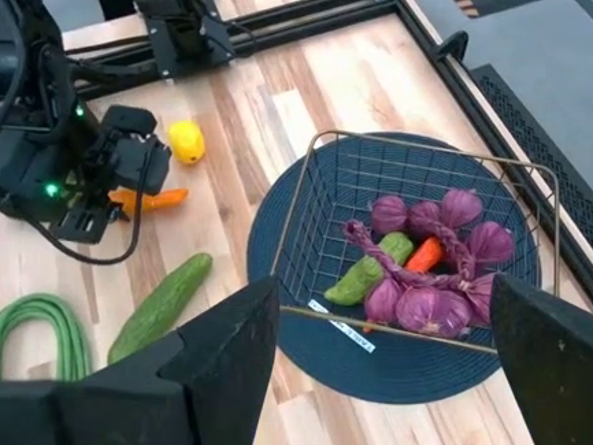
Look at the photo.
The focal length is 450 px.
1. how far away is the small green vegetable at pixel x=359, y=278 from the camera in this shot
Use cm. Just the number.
52
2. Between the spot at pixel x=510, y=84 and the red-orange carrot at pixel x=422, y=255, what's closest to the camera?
red-orange carrot at pixel x=422, y=255
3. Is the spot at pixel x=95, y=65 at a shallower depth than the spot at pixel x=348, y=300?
nope
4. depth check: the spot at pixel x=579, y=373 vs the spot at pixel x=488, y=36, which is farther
spot at pixel x=488, y=36
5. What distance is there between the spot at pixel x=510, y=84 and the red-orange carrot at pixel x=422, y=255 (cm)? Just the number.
165
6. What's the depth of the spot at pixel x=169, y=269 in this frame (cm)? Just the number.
60
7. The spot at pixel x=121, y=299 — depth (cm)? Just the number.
59
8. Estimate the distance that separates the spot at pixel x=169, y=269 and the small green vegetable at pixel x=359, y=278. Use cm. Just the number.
26
